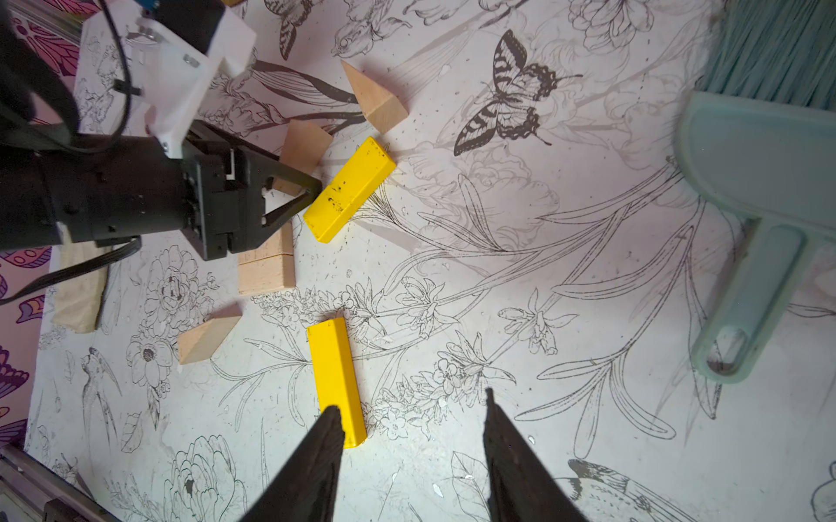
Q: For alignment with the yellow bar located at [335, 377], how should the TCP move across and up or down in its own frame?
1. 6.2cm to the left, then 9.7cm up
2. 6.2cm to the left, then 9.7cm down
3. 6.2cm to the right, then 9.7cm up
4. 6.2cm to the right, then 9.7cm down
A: 2
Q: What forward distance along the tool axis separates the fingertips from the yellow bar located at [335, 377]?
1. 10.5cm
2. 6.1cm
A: 1
